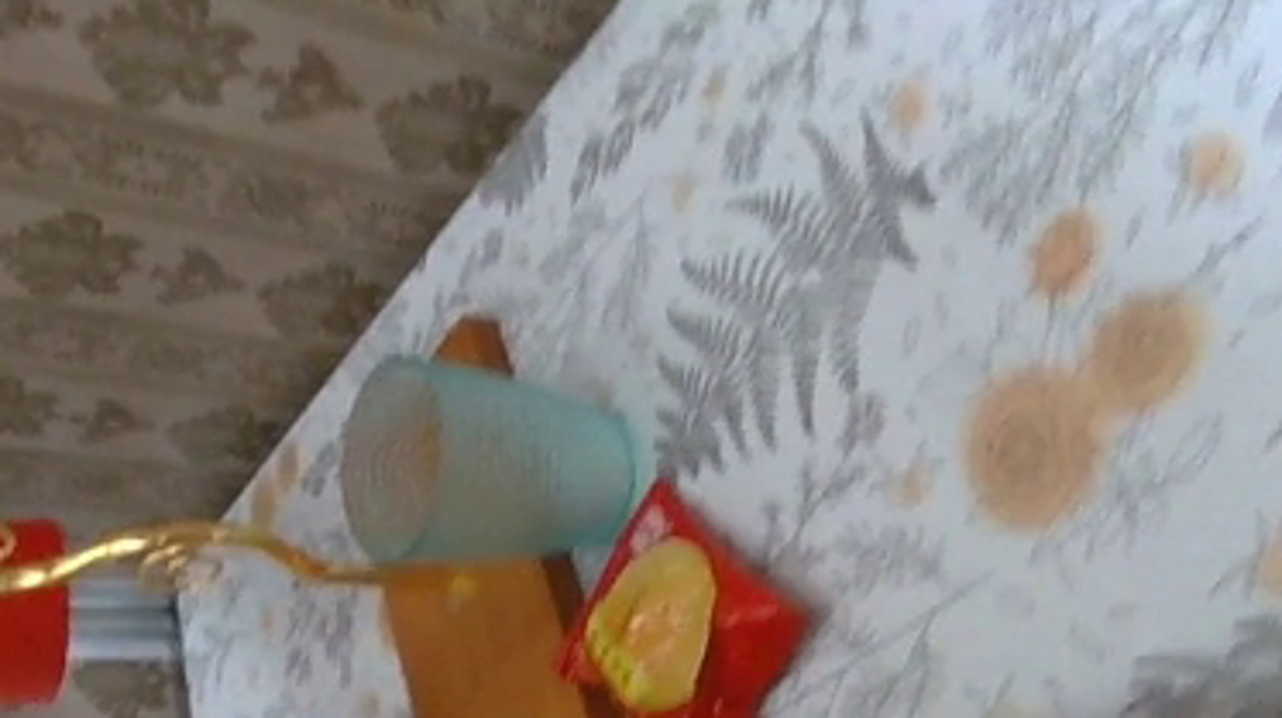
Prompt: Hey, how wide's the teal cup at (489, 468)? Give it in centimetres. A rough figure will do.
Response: I'd put it at 7 cm.

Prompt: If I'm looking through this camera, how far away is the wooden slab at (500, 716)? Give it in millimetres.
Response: 559 mm or so.

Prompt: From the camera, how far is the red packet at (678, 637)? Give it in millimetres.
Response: Roughly 459 mm.

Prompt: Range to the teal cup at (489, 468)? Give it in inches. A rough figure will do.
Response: It's 19 in away.

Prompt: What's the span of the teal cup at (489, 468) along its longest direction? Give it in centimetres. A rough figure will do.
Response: Maybe 12 cm.

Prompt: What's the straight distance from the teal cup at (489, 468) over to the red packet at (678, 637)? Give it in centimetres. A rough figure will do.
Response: Looks like 9 cm.

